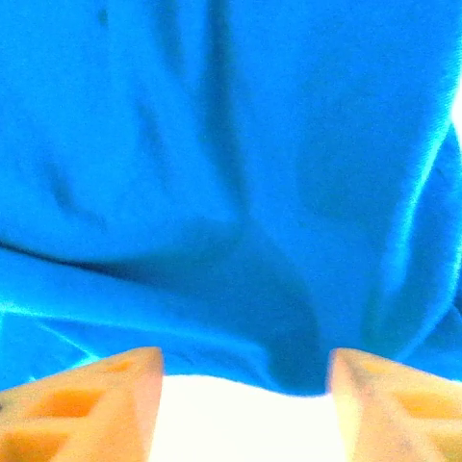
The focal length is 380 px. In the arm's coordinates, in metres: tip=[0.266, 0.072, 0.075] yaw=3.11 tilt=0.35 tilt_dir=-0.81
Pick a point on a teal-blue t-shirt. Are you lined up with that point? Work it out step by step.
Teal-blue t-shirt: at (221, 183)
Where the gripper would land: (283, 285)
Offset right in the picture ≈ -0.025 m
Offset up in the picture ≈ 0.038 m
Picture right, in the arm's axes = (cos(yaw), sin(yaw)) = (cos(3.11), sin(3.11)) = (-1.000, 0.032)
Picture up, in the arm's axes = (-sin(yaw), cos(yaw)) = (-0.032, -1.000)
Move = offset right × picture right + offset up × picture up = -0.025 × (-1.000, 0.032) + 0.038 × (-0.032, -1.000) = (0.024, -0.039) m
Goal = tip + move = (0.266, 0.072) + (0.024, -0.039) = (0.290, 0.033) m
Length of the move = √(0.024² + (-0.039)²) = 0.046 m
Lined up (within 0.02 m)? 0.046 ≥ 0.02, so no
